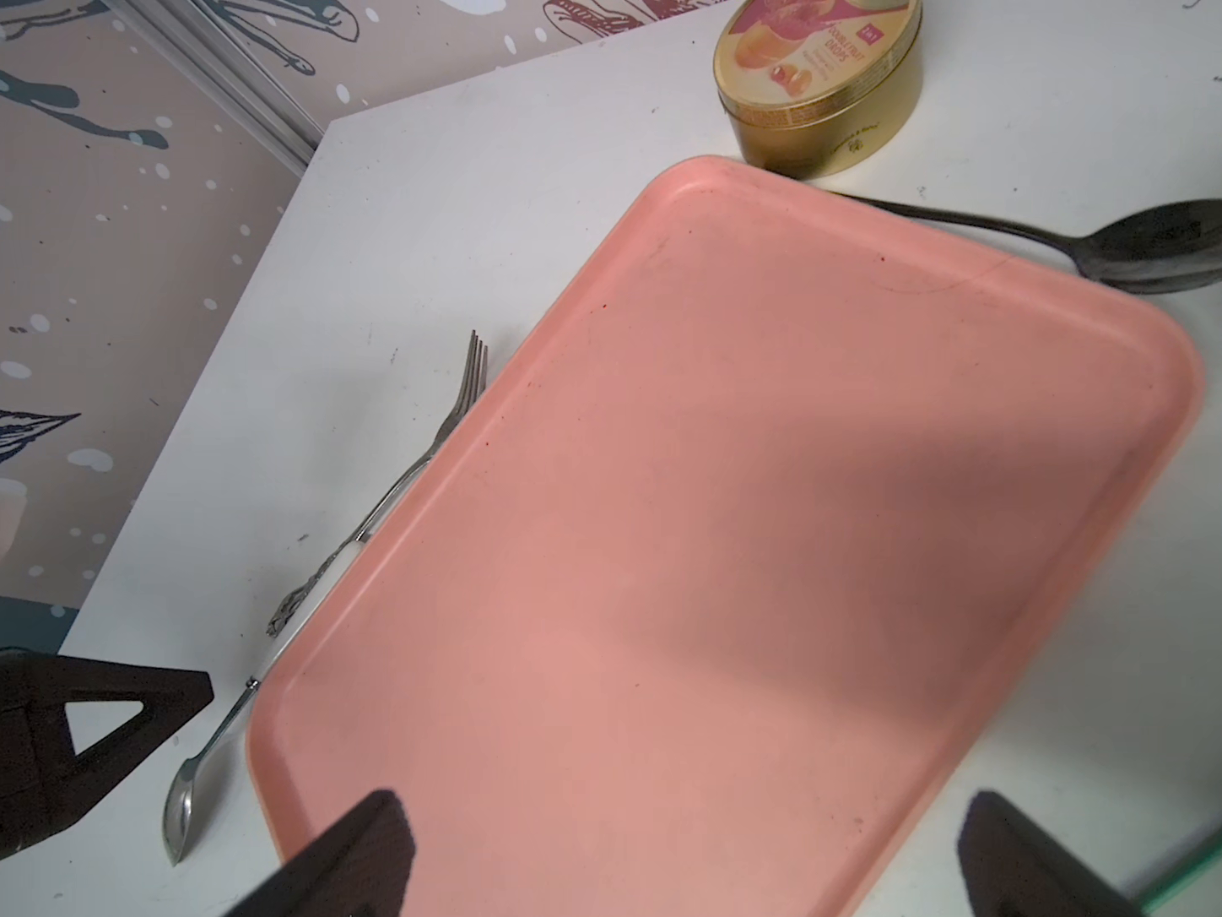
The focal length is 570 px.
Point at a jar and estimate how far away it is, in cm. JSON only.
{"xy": [818, 65], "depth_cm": 26.4}
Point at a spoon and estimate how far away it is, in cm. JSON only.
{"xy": [1178, 247], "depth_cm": 20.6}
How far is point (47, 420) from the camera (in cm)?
45.5
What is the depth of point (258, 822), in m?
0.288
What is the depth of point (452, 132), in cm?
45.6
